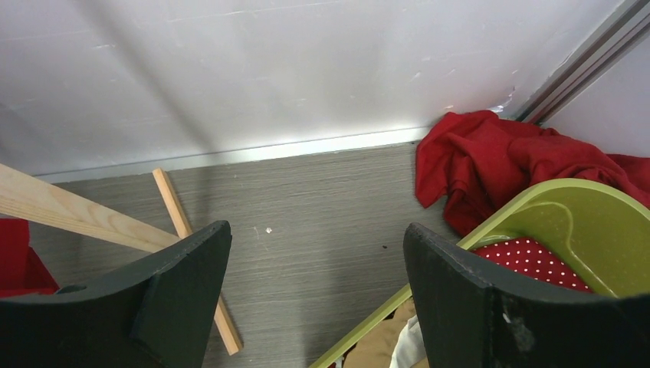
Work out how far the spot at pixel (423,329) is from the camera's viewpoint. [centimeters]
Approximately 12.2 cm.
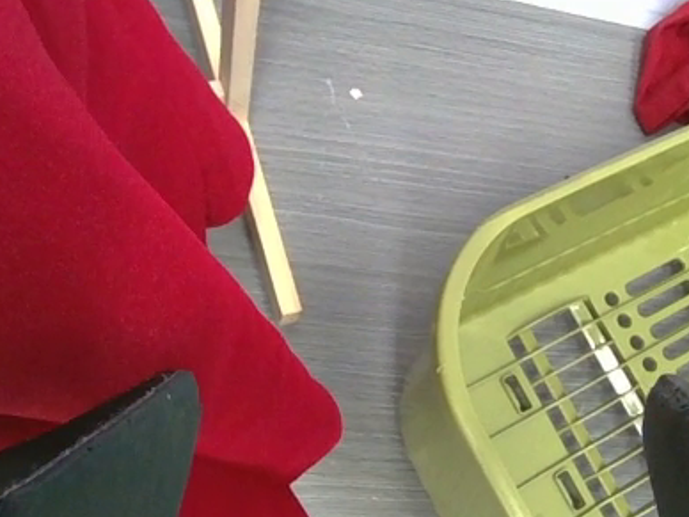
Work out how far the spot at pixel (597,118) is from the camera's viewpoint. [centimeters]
Approximately 55.8 cm.
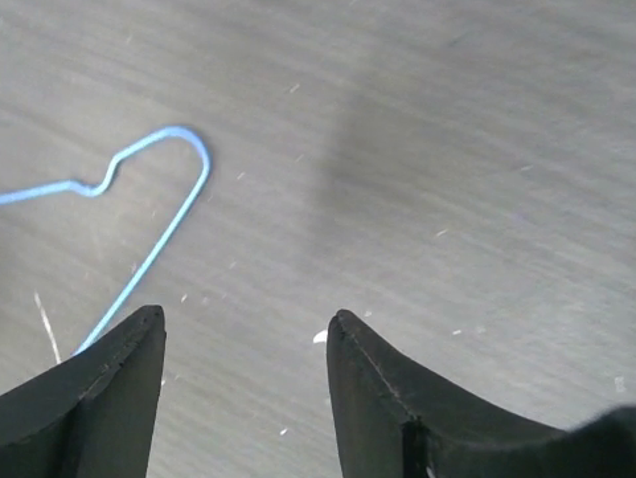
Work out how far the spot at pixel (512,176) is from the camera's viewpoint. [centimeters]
Approximately 28.0 cm.
